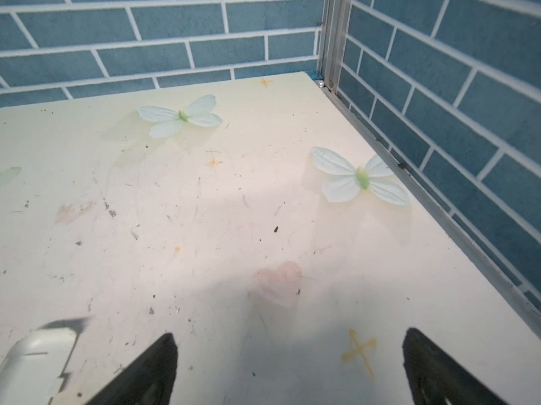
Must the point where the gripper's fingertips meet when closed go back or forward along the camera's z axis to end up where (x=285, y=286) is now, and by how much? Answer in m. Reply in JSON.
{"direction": "forward", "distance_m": 0.078}

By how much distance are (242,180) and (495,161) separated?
0.245 m

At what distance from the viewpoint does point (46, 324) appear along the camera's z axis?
0.159 meters

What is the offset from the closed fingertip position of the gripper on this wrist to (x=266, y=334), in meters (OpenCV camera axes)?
(-0.008, 0.028, 0.058)

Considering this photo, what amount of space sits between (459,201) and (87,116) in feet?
1.551

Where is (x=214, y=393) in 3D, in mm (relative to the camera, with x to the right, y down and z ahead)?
(-32, 104, 131)

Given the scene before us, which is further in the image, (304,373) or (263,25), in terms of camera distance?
(263,25)

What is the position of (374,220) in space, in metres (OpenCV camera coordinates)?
(0.098, 0.016, 0.207)

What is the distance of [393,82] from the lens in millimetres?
309

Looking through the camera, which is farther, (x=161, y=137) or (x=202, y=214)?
(x=161, y=137)

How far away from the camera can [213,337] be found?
15.0cm

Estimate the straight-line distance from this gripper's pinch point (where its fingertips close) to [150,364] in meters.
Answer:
0.048

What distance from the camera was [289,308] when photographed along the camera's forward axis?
0.159m

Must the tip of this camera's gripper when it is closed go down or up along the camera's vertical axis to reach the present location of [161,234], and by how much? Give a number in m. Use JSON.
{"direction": "up", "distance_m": 0.028}

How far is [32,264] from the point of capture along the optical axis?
0.189 metres

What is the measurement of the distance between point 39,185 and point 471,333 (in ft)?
1.284

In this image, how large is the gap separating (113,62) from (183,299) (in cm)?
36.9

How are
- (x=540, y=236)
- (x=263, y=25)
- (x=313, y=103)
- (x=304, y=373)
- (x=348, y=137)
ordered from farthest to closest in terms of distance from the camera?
1. (x=263, y=25)
2. (x=313, y=103)
3. (x=348, y=137)
4. (x=540, y=236)
5. (x=304, y=373)

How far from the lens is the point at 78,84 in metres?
0.374

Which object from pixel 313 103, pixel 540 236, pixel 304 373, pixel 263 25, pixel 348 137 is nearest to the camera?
pixel 304 373

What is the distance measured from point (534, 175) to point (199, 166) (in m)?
0.309

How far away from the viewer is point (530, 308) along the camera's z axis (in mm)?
192

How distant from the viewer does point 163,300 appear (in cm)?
16.6

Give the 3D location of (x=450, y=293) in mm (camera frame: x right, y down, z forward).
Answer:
(137, 65, 162)

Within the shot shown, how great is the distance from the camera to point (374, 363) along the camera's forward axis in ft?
0.446

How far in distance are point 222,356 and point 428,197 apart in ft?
0.928
